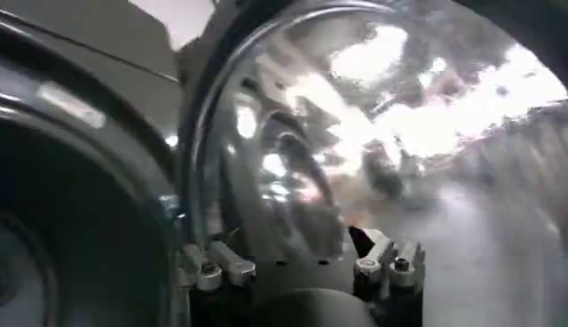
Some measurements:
camera-to-point at x=110, y=22 distance:
473 millimeters
the point at x=90, y=27 depth from viewpoint:
435 millimeters
